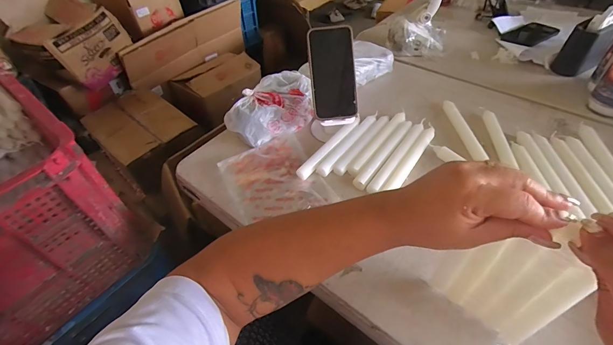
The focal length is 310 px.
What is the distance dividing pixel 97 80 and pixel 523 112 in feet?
5.431

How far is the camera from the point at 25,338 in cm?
54.7

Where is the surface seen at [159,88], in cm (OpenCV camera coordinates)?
(-76.7, -43.6, 164.0)

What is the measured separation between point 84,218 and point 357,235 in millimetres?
470

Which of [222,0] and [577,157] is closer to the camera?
[577,157]

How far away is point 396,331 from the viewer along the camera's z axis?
1.279 ft

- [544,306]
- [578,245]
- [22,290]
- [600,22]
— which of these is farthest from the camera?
[600,22]

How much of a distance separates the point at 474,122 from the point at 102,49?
1.551m

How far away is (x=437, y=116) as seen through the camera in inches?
25.85

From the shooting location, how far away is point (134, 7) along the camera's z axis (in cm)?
174.2

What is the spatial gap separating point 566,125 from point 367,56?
1.428 ft

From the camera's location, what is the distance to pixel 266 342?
0.580 m

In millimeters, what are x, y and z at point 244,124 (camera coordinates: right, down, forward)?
(-119, -91, 600)

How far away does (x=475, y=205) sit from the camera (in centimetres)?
22.8

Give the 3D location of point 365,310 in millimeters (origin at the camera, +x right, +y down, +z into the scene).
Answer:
(77, 181, 412)

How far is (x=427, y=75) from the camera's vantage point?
2.648 ft

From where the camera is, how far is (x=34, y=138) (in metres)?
0.656

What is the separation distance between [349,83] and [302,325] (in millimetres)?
758

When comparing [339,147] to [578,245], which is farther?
[339,147]

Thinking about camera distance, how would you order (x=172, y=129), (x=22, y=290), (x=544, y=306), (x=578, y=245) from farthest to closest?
1. (x=172, y=129)
2. (x=22, y=290)
3. (x=544, y=306)
4. (x=578, y=245)

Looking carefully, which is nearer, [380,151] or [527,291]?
[527,291]

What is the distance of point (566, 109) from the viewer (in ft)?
2.195

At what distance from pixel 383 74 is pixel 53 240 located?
0.757 metres
